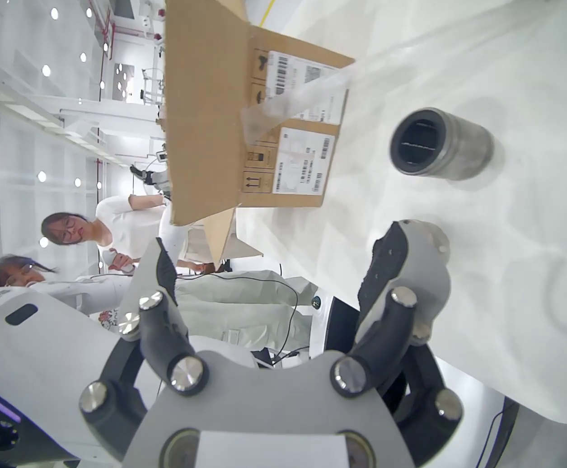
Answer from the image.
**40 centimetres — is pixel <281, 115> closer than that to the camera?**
yep

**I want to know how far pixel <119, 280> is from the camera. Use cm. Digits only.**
66.1

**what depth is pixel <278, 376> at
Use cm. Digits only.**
5.9

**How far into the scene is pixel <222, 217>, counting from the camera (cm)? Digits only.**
39.9

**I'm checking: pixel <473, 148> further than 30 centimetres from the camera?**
nope

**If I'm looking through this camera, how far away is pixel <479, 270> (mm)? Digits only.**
193

